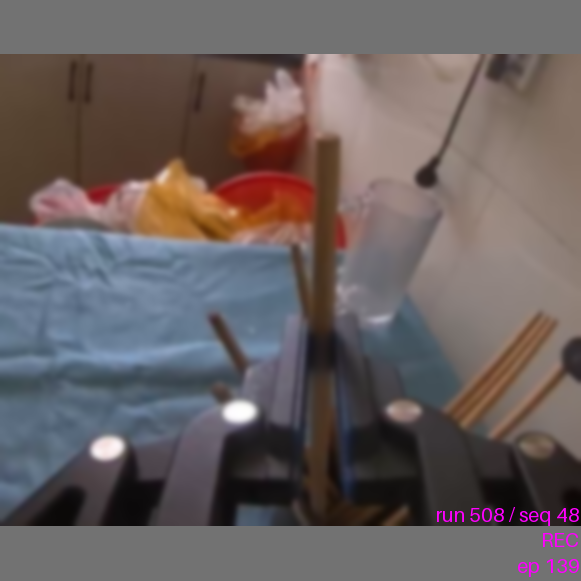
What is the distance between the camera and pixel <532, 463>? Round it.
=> 6 cm
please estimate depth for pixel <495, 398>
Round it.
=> 22 cm
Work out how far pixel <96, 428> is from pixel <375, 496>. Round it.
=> 30 cm
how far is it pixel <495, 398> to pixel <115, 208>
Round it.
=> 76 cm
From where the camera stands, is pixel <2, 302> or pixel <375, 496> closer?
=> Pixel <375, 496>
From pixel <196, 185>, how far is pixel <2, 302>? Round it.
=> 55 cm
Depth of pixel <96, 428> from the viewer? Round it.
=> 31 cm
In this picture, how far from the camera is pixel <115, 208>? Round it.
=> 79 cm
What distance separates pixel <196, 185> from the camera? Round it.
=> 85 cm
